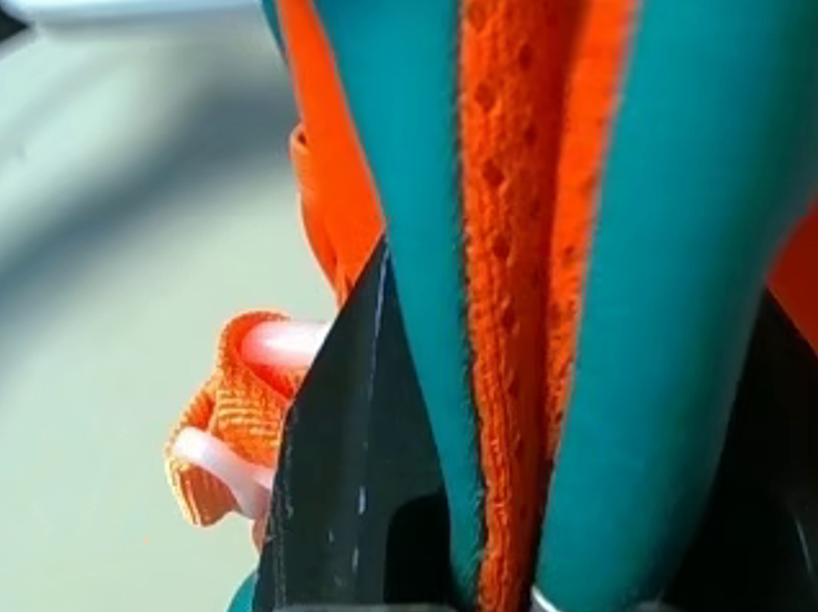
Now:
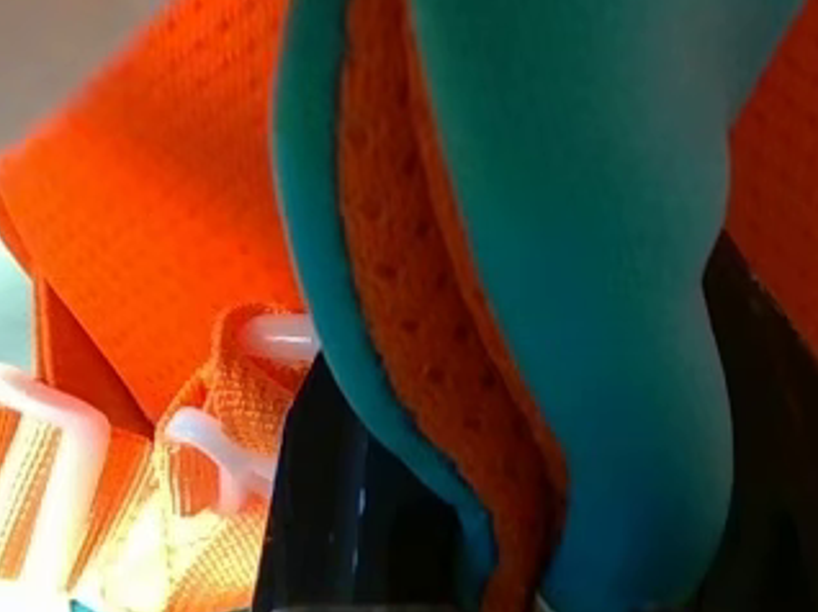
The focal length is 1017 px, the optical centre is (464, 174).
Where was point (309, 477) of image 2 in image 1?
on the gripper
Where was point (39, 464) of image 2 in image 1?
hidden
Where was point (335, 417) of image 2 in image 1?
on the gripper
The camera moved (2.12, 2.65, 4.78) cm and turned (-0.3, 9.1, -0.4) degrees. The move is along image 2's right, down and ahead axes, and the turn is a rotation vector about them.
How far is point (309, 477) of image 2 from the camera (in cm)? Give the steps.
In image 1: it moves with the camera, so can't triangulate
Estimated depth: about 8.0 cm
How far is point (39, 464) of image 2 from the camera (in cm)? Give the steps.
In image 1: hidden, so can't triangulate
Estimated depth: about 13.3 cm
